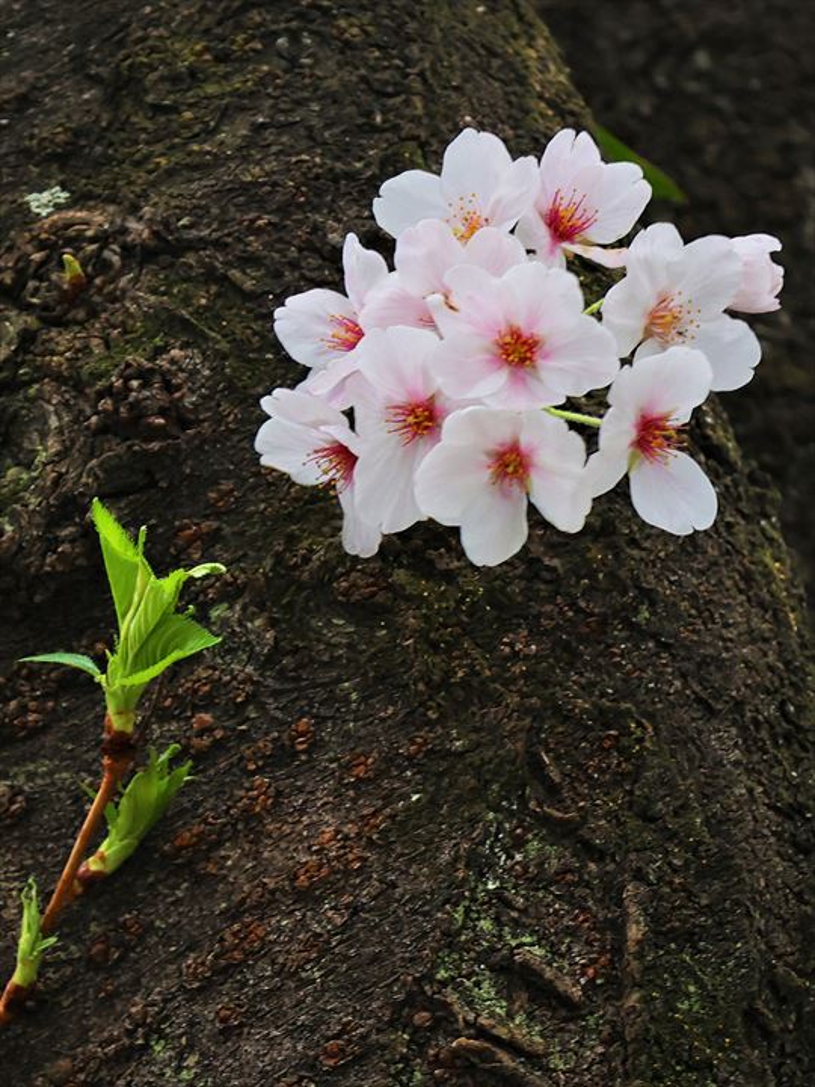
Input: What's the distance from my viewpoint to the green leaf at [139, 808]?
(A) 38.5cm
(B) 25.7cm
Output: A
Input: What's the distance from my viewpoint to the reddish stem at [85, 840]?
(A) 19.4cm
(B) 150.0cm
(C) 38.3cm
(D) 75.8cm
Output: C
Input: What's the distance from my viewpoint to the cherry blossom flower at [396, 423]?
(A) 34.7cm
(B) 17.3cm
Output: A
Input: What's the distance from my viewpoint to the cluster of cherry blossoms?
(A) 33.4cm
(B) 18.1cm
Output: A
